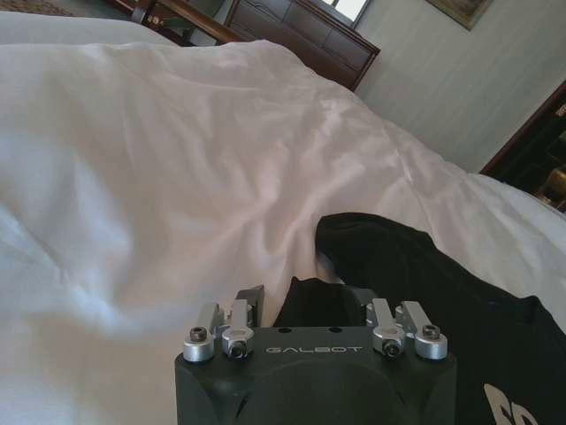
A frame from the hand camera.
<question>What distance is there between the spot at pixel [535, 57] and the spot at pixel [473, 108], in inches?</question>
<answer>Straight line: 23.5 inches.</answer>
<question>Work out which of the spot at pixel [535, 57] and the spot at pixel [318, 141] is closer to the camera.</question>
<answer>The spot at pixel [318, 141] sits closer.</answer>
<question>Along the viewing direction, how far away is the spot at pixel [481, 139], in inches?</question>
<answer>The camera is 131.7 inches from the spot at pixel [481, 139].</answer>
<question>How far back from the lens is the spot at pixel [158, 399], in inches?</question>
<answer>Roughly 5.7 inches.</answer>
<question>What's the distance to the spot at pixel [473, 108] from the camera position, in inches?</question>
<answer>I'd estimate 127.2 inches.</answer>
<question>Tell me the distance from the viewpoint to the spot at pixel [39, 351]. Use inches.</question>
<answer>5.4 inches or so.</answer>
